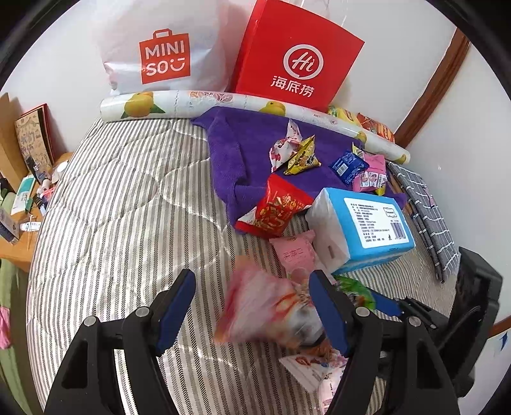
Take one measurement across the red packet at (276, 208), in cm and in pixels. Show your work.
Real size ≈ 6.6 cm
Endpoints: (257, 235), (293, 185)
Apparent size = √((293 - 257)² + (235 - 185)²) = 62 px
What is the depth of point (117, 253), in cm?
16.4
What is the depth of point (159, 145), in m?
0.262
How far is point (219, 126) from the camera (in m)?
0.252
